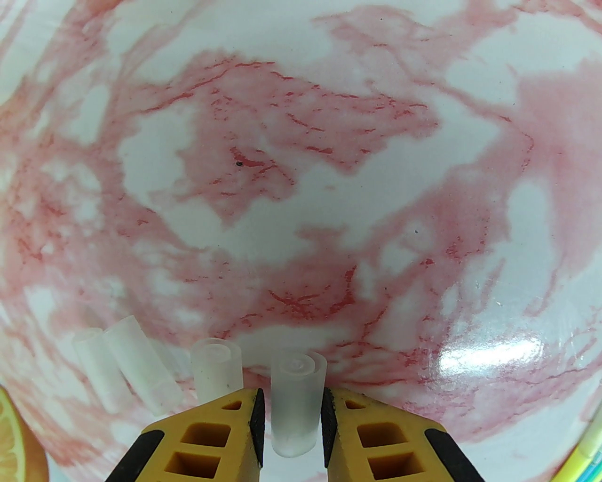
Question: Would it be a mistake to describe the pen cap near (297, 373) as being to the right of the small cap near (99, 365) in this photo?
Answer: No.

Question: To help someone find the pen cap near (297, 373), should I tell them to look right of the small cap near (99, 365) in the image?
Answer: Yes.

